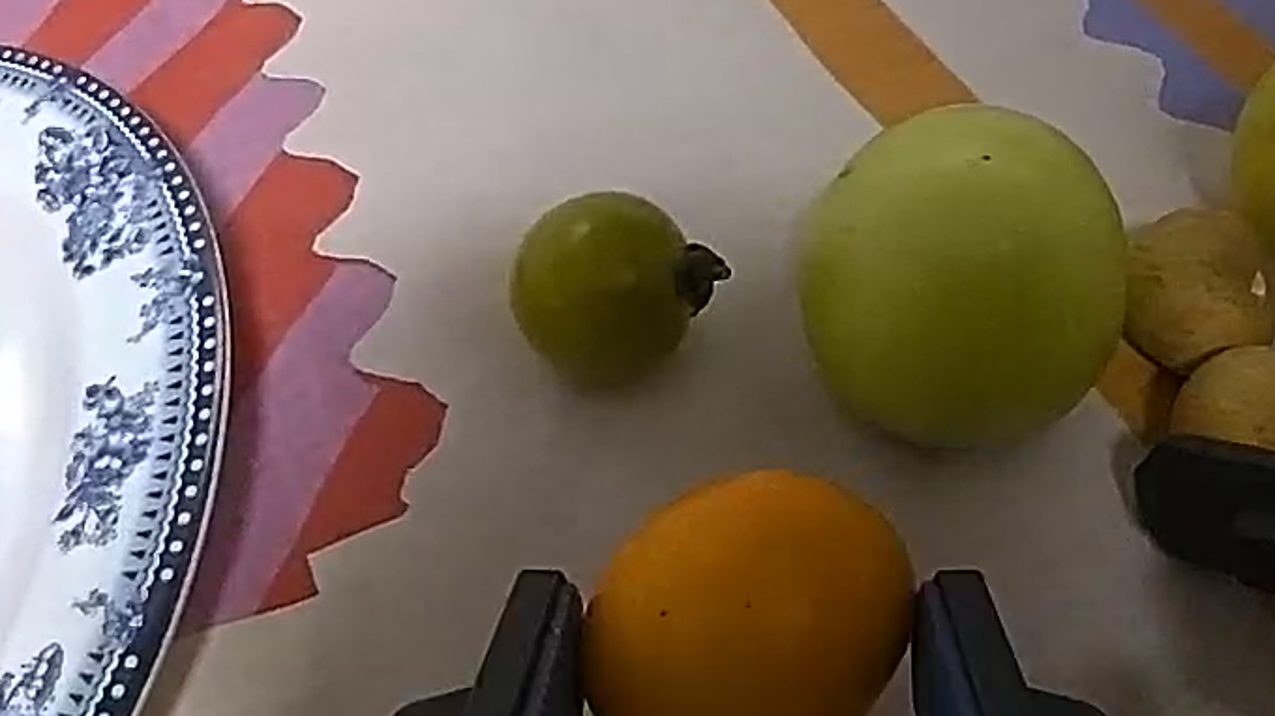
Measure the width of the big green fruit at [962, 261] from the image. 1.8in
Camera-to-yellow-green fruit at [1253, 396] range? 6.1in
